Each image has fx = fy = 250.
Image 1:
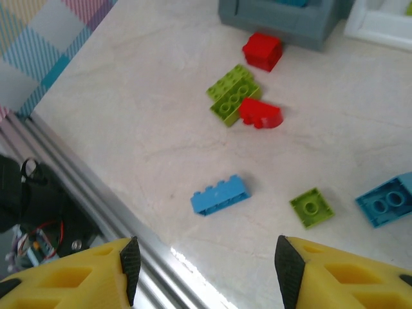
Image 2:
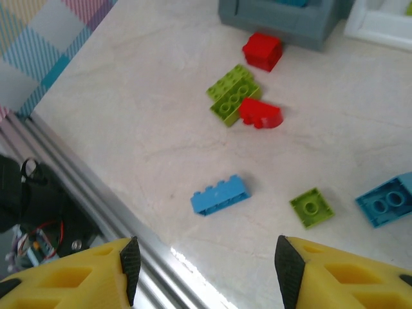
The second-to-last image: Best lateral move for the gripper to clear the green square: left.
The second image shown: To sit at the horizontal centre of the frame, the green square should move left.
